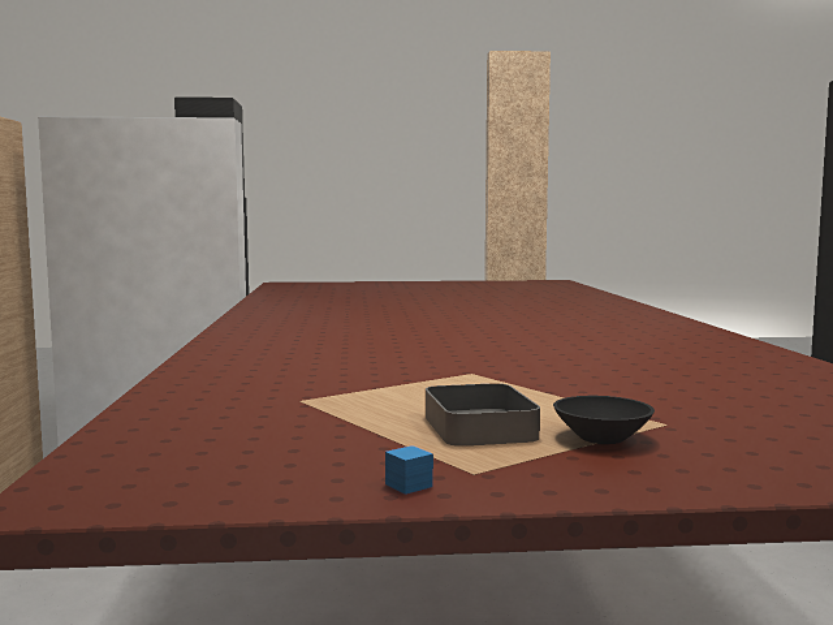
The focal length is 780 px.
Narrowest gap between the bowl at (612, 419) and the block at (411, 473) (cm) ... 17.2
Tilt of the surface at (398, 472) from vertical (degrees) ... 0
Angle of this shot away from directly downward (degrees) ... 83
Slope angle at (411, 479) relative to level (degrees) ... 90
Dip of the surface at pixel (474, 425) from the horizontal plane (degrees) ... 90
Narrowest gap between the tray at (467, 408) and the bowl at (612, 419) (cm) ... 1.4
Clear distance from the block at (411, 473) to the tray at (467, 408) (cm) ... 9.8
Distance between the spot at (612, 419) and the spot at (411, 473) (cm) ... 21.4
